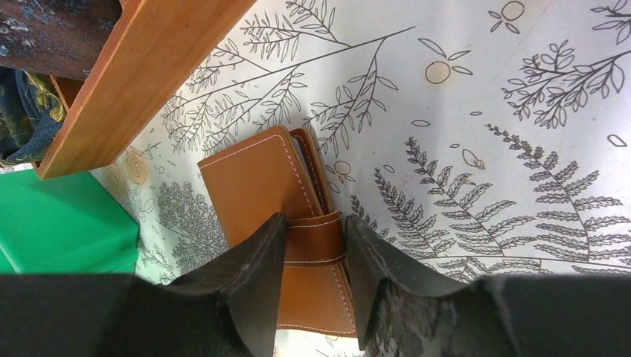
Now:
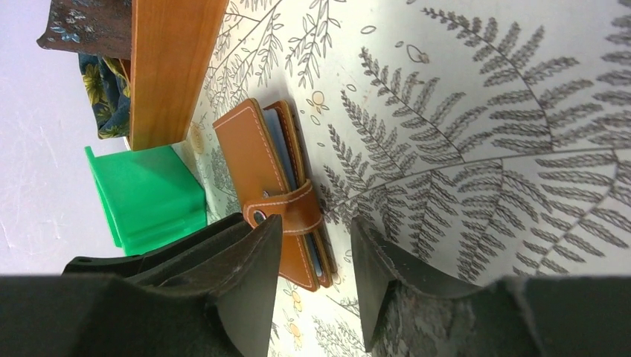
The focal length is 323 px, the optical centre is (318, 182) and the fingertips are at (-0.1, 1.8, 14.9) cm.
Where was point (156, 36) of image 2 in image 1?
[131, 66]
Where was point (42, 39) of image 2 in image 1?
out of view
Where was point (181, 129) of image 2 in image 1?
[114, 154]
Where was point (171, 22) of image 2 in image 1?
[155, 53]
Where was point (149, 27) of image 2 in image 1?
[128, 56]
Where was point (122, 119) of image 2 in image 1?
[41, 146]
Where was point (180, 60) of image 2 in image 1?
[146, 89]
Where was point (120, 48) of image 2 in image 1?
[66, 68]
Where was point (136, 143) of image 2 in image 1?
[51, 170]
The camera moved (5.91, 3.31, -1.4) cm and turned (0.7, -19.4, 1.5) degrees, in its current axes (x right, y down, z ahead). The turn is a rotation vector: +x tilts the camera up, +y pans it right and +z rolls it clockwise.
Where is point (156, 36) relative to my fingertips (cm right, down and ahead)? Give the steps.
Same point in image 1: (131, 66)
Lens distortion: small
Without the rotation = (131, 66) rotated by (-0.7, 19.4, -1.5) degrees = (255, 87)
Parallax in x = 255 - 156 = 99 px
Pixels from centre = 255 - 318 = -63 px
Depth = (focal length · move right - pixels from centre · move ahead) / parallax = (323 · 5.91 - (-63) · (-1.4)) / 99 = (1908.93 - 88.2) / 99 = 1820.73 / 99 = 18.4 cm
Right of the camera = (x - centre x) · depth / focal length = (156 - 318) · 18.4 / 323 = -9.2 cm
Down from the camera = (y - centre y) · depth / focal length = (36 - 182) · 18.4 / 323 = -8.3 cm
From the fingertips = (right, down, depth) - fingertips = (-9.2, -8.3, 18.4) - (-0.1, 1.8, 14.9) = (-9.1, -10.1, 3.5) cm
Between the fingers? no
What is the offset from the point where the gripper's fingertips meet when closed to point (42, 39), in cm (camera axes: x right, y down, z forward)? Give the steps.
Same point in image 1: out of view, so can't triangulate
Depth ≈ 18.5 cm
Right of the camera ≈ -16.0 cm
Down from the camera ≈ -8.3 cm
From the fingertips = (right, down, depth) - fingertips = (-16.0, -8.3, 18.5) - (-0.1, 1.8, 14.9) = (-15.9, -10.1, 3.6) cm
Between the fingers? no
